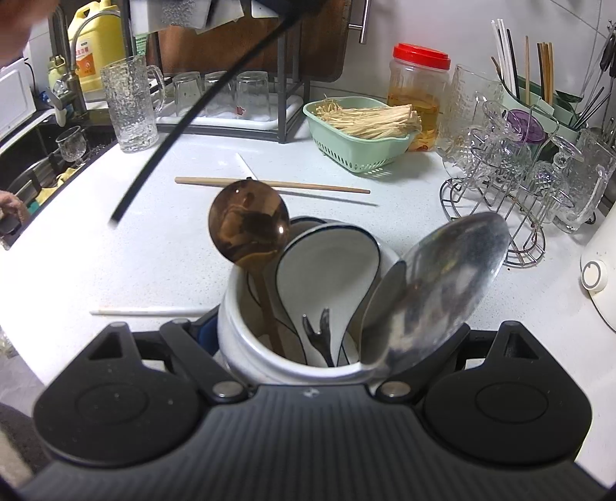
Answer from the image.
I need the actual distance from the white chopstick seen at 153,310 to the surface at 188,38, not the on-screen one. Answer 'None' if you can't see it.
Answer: About 473 mm.
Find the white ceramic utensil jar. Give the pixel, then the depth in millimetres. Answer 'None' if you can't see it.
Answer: 238,330, 77 mm
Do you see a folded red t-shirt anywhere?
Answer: No.
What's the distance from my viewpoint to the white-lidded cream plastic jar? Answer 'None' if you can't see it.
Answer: None
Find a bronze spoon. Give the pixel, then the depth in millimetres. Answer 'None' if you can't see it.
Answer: 248,226, 90 mm
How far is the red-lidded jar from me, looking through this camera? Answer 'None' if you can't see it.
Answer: About 351 mm.
